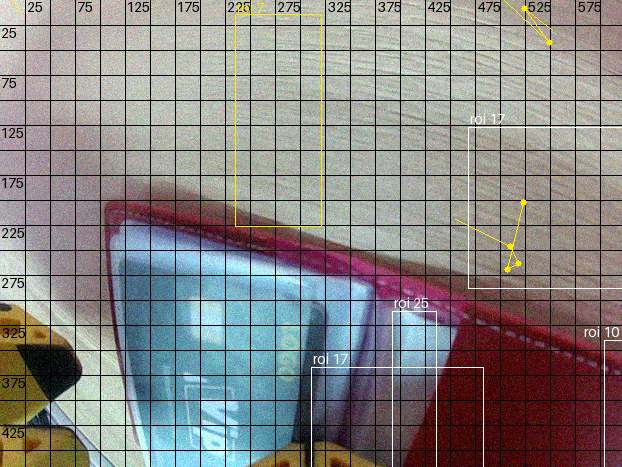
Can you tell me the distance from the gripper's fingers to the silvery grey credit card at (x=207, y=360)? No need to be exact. Approx. 0.04 meters
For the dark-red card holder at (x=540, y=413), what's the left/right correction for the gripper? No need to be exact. Right 0.04 meters
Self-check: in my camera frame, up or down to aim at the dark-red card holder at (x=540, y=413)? Up
